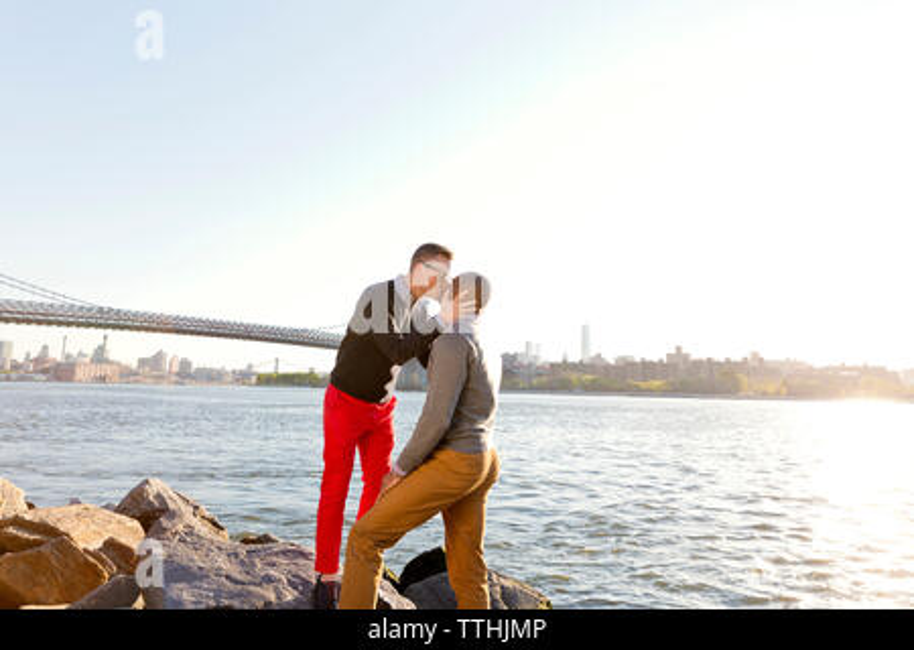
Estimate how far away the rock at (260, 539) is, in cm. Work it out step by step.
Edges: (237, 538), (278, 539)
Real size ≈ 37.9 cm
Apparent size = √((278 − 237)² + (539 − 538)²) = 41 px
Focal length ≈ 650 px
Distance = focal length × real size ÷ apparent size = 650 × 37.9 ÷ 41 = 600.9 cm
